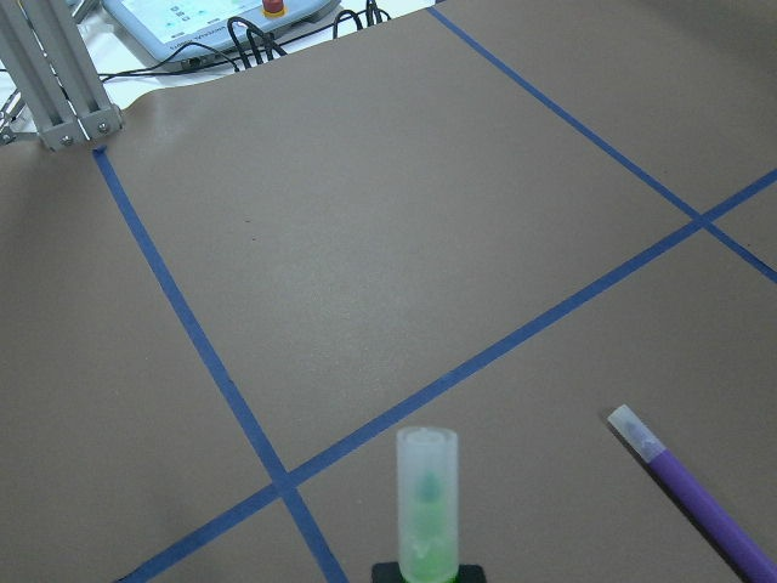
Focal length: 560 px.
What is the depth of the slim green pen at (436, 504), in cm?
14.9
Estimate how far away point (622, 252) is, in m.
0.453
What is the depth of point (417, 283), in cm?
43.2
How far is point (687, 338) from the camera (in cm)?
40.8
